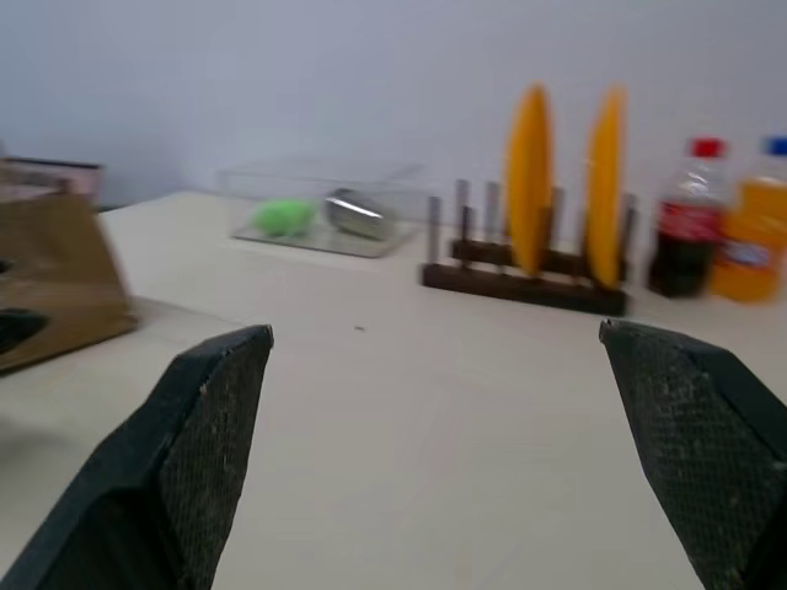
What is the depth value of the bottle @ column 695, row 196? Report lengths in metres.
0.458 metres
